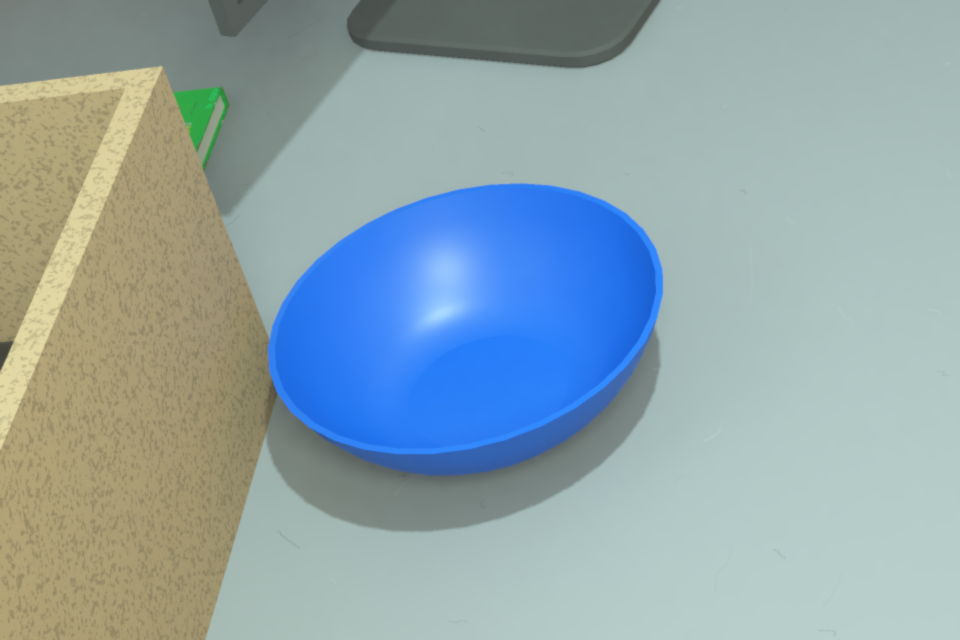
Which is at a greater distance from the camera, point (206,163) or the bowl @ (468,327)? Point (206,163).
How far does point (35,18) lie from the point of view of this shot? 124.5 cm.
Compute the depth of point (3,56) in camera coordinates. 121.9 cm.
